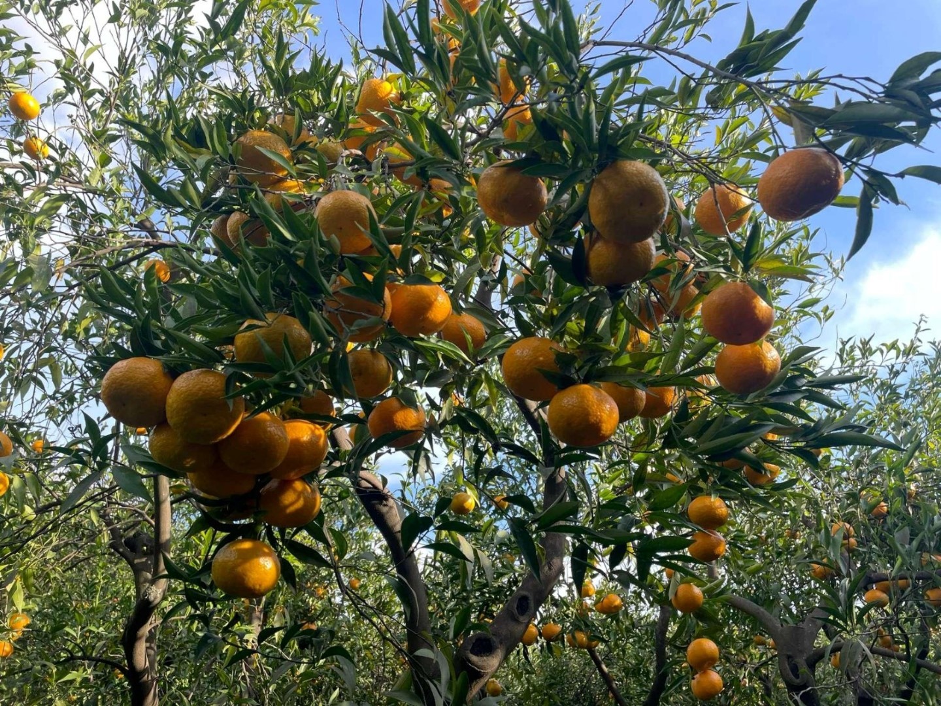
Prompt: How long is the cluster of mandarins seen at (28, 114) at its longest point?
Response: 12.7 cm

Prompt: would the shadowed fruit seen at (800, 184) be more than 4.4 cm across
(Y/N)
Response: Y

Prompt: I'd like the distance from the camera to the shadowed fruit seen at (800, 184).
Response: 68.9 cm

